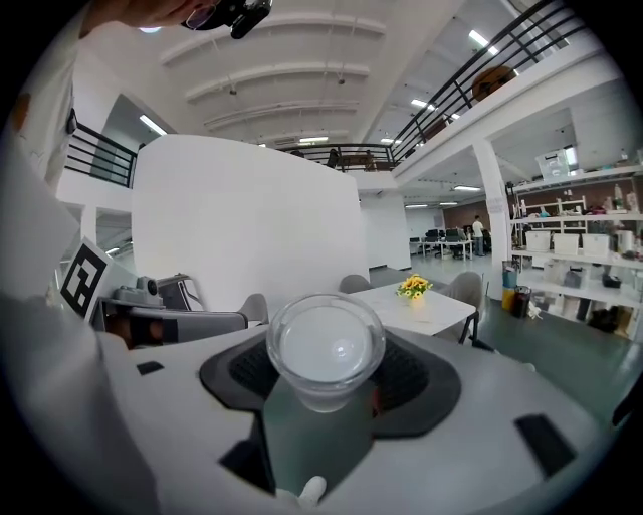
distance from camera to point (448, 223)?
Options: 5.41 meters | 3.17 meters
5.41 meters

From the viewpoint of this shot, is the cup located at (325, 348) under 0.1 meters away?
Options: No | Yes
Yes

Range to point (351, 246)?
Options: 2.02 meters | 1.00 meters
2.02 meters

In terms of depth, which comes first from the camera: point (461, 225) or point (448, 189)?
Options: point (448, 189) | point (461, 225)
point (448, 189)

